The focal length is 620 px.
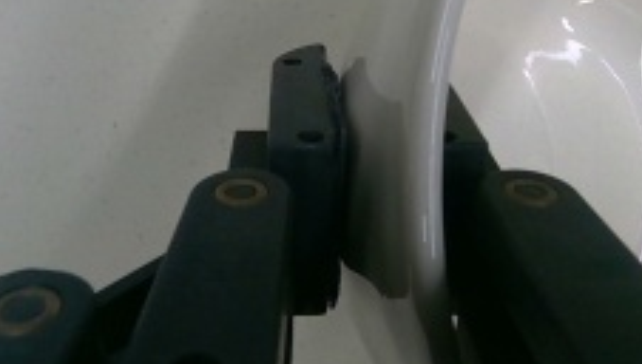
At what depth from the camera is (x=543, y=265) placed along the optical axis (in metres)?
0.063

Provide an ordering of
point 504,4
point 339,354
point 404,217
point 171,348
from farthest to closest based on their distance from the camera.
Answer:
1. point 339,354
2. point 504,4
3. point 404,217
4. point 171,348

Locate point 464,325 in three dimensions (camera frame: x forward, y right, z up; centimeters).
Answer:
(7.7, 1.7, -1.7)

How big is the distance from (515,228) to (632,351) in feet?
0.061

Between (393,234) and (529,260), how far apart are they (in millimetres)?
19

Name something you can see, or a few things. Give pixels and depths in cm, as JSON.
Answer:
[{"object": "wall", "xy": [387, 183], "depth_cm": 7.9}]

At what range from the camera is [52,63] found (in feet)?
0.460

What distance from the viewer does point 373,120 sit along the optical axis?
3.35 inches

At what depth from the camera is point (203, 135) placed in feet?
0.481

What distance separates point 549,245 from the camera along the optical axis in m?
0.066

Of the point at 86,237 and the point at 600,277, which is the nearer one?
the point at 600,277

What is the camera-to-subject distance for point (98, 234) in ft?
0.488

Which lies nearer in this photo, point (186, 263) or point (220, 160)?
point (186, 263)

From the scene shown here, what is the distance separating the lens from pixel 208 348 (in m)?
0.054

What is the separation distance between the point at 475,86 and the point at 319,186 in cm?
7.2

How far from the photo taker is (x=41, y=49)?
13.9 centimetres

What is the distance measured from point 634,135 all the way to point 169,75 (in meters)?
0.108

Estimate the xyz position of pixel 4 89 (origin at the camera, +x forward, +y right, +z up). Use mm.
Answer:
(140, -74, 21)
